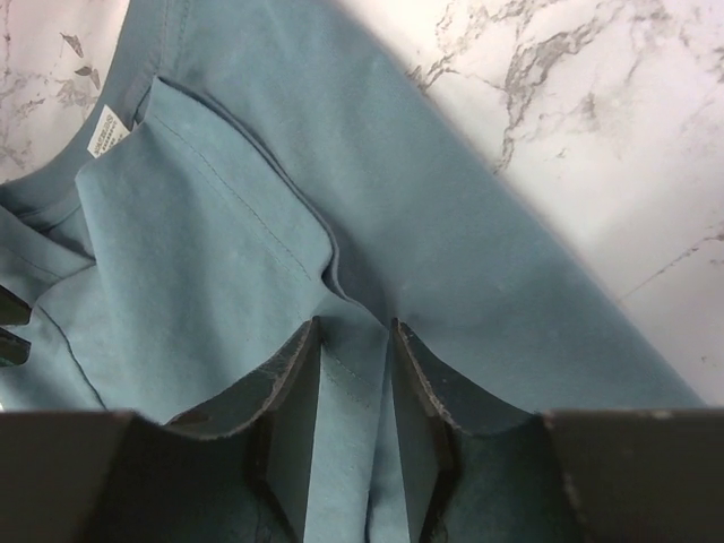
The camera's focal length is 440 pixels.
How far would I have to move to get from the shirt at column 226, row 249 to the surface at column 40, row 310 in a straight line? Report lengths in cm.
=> Roughly 12.6 centimetres
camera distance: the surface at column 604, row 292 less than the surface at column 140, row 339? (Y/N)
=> Y
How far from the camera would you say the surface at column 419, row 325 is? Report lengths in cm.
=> Roughly 15.1 centimetres
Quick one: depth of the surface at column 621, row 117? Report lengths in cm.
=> Roughly 13.0 centimetres
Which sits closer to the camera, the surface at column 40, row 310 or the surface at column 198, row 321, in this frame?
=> The surface at column 198, row 321
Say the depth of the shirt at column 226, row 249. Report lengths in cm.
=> Roughly 17.5 centimetres
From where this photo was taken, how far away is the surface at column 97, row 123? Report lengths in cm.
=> Roughly 19.0 centimetres
